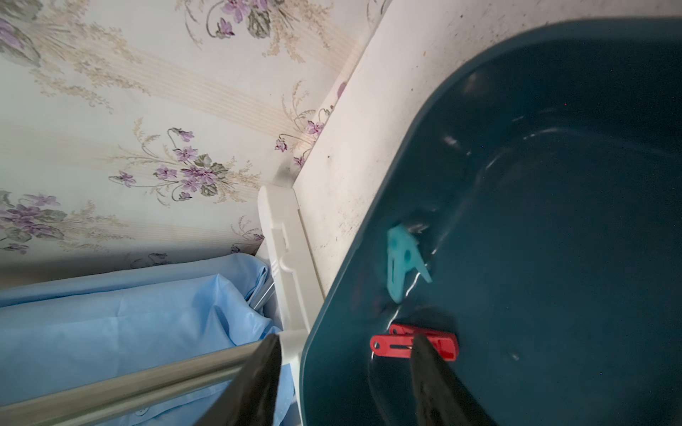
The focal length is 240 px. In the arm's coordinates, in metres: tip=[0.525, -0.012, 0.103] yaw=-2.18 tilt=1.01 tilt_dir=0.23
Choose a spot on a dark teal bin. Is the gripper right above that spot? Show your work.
Dark teal bin: pixel (534, 181)
Going straight down, the gripper lands at: (454, 310)
Gap right in the picture ≈ 0.048 m
Gap up in the picture ≈ 0.069 m
Picture right, in the arm's axes = (cos(yaw), sin(yaw)) = (cos(-2.18), sin(-2.18)) = (-0.572, -0.820)
Picture up, in the arm's axes = (-sin(yaw), cos(yaw)) = (0.820, -0.572)
Move = gap right × picture right + gap up × picture up = 0.048 × (-0.572, -0.820) + 0.069 × (0.820, -0.572) = (0.029, -0.079) m
Goal = tip + move = (0.525, -0.012) + (0.029, -0.079) = (0.554, -0.091) m
Distance to move = √(0.029² + (-0.079)²) = 0.084 m
Lined up (within 0.02 m)? 0.084 ≥ 0.02, so no
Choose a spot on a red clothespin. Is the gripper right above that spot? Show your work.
Red clothespin: pixel (391, 345)
Going straight down, the gripper lands at: (454, 310)
Gap right in the picture ≈ -0.035 m
Gap up in the picture ≈ -0.025 m
Picture right, in the arm's axes = (cos(yaw), sin(yaw)) = (cos(-2.18), sin(-2.18)) = (-0.572, -0.820)
Picture up, in the arm's axes = (-sin(yaw), cos(yaw)) = (0.820, -0.572)
Move = gap right × picture right + gap up × picture up = -0.035 × (-0.572, -0.820) + (-0.025) × (0.820, -0.572) = (0.000, 0.043) m
Goal = tip + move = (0.525, -0.012) + (0.000, 0.043) = (0.525, 0.031) m
Distance to move = √(0.000² + 0.043²) = 0.043 m
Lined up (within 0.02 m)? 0.043 ≥ 0.02, so no
